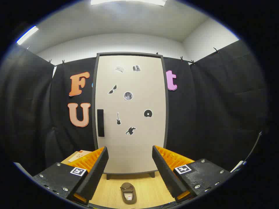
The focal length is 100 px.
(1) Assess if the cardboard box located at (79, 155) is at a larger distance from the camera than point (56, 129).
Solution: no
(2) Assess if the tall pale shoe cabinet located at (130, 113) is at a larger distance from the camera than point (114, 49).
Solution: no
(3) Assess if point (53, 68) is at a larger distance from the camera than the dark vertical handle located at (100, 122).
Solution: yes
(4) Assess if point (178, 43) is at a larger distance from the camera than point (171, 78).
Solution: yes
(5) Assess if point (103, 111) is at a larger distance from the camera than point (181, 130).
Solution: no
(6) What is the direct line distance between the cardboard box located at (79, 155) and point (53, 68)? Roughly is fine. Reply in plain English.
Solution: The vector from the cardboard box located at (79, 155) to point (53, 68) has a length of 1.33 m.
